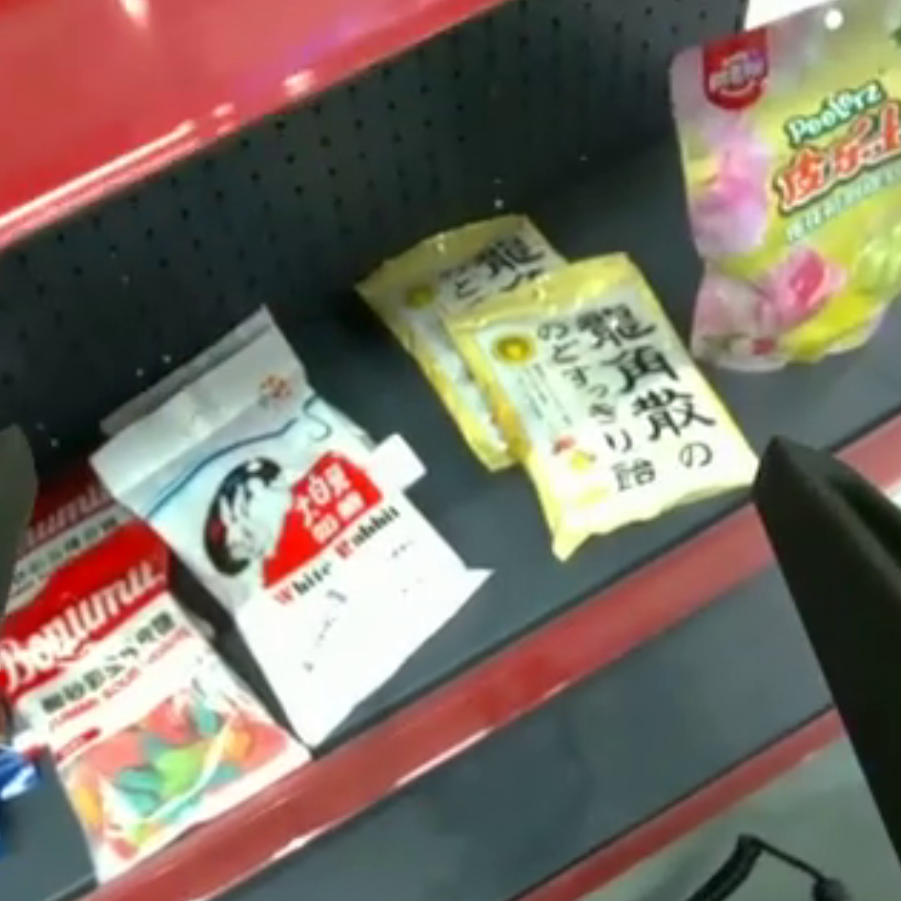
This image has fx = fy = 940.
length the white snack bag near x=336, y=576 please
Report lengths in metres.
0.211
How far should the jaws open to grab the white snack bag near x=336, y=576? Report lengths in metres.
0.116
What depth does the camera see the white snack bag near x=336, y=576 at? Report lengths in metres.
0.525
